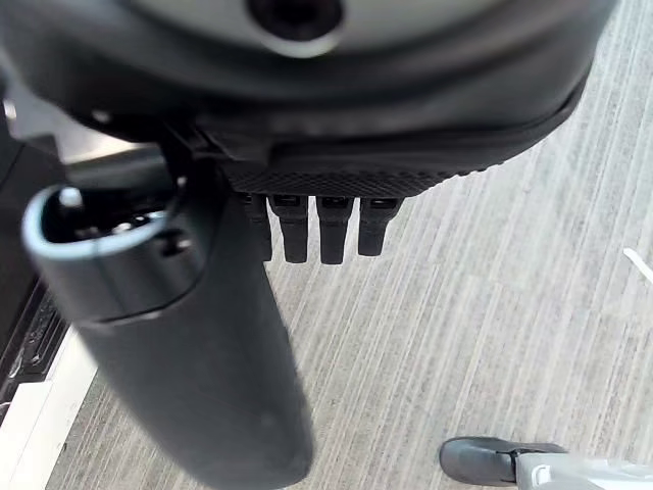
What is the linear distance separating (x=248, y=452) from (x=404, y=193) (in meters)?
0.083

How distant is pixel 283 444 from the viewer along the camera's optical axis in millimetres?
69

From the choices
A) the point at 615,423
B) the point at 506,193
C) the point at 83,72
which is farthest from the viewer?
the point at 506,193

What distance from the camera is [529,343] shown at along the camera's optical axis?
1.904 feet

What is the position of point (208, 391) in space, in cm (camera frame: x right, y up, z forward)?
(-2.0, -2.3, 5.4)

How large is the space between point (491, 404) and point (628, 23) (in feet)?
2.905

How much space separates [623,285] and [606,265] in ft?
0.140

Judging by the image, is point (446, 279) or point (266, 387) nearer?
point (266, 387)

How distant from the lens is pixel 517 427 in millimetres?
556

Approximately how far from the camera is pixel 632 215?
584 millimetres

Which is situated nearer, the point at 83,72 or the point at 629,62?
the point at 83,72

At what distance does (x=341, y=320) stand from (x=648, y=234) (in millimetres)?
606

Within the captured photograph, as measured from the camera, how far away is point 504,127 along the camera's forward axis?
0.175 ft

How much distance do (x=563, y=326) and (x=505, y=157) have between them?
0.666 m

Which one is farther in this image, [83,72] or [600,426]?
[600,426]

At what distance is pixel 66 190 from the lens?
0.143ft

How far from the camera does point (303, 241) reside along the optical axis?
0.163m

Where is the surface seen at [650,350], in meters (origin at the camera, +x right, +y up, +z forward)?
(0.562, -0.163, 0.524)

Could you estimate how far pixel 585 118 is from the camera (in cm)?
65.1

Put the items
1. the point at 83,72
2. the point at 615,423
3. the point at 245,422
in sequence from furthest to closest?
the point at 615,423
the point at 245,422
the point at 83,72

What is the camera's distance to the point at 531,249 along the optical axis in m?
0.618

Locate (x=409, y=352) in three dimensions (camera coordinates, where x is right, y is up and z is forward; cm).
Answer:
(17.3, -19.8, 63.1)
